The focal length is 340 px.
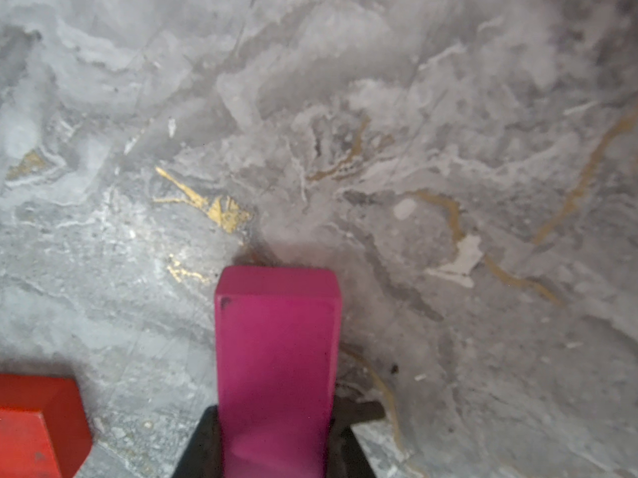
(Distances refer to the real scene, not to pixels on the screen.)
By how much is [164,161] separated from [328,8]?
0.159ft

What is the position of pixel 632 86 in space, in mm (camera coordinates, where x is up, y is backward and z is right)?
(28, -76, 61)

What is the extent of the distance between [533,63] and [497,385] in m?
0.075

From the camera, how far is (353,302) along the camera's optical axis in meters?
0.090

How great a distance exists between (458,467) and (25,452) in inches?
5.09

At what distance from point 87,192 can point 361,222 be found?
0.070 metres

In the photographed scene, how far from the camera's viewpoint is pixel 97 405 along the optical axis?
10.2 centimetres

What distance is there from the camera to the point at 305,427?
8.3 centimetres

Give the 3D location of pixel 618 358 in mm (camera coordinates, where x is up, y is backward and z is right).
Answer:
(-28, -96, 74)

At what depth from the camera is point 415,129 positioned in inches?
3.03

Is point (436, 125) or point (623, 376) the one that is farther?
point (623, 376)

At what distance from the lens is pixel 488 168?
0.080 m

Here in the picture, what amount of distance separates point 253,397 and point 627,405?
0.323ft

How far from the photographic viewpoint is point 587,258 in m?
0.087

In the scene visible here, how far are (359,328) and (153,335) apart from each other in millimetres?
59

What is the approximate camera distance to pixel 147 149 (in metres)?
0.077

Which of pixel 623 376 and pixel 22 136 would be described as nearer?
pixel 22 136

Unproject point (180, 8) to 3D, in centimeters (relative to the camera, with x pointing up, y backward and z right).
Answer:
(4.6, -6.8, -3.0)

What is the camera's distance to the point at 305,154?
0.256 feet

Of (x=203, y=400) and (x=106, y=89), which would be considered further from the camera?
(x=203, y=400)

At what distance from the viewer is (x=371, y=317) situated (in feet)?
0.301
